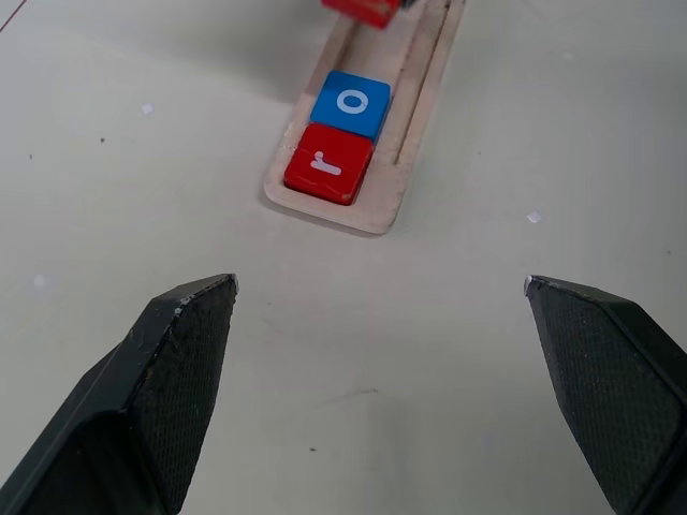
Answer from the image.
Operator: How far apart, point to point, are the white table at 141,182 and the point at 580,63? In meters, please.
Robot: 0.216 m
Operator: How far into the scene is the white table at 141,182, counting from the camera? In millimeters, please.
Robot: 183 mm
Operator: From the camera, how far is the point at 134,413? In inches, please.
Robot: 2.3 in
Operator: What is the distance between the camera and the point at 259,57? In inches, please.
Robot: 8.1 in
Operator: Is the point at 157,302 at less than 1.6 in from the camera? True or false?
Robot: False
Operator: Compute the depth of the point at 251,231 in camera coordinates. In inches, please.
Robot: 7.0 in
